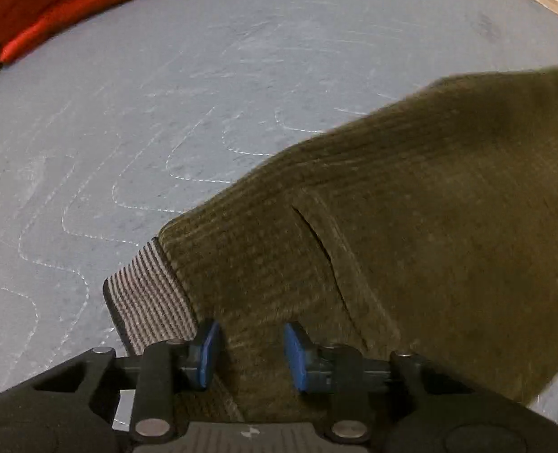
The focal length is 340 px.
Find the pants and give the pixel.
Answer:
(419, 228)

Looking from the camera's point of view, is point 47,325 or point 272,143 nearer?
point 47,325

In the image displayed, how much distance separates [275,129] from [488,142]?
0.186m

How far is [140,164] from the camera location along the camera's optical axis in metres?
0.286

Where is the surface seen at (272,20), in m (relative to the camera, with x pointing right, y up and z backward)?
(-0.003, 0.311, -0.438)

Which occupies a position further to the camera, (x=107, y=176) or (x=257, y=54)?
(x=257, y=54)

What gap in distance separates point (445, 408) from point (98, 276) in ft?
0.791

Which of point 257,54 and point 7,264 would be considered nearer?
point 7,264

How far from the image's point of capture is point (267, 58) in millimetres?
372

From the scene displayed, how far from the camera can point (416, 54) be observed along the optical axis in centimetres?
37.5

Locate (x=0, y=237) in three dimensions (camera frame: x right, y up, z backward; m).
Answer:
(-0.283, -0.005, -0.255)

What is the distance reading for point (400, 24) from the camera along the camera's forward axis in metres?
0.428

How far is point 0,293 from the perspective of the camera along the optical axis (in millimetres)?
222

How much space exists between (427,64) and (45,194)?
18.29 inches

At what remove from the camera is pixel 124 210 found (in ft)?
0.849

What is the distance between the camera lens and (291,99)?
32.2 cm

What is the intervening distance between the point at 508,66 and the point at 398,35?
0.595 feet

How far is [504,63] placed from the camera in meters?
0.379
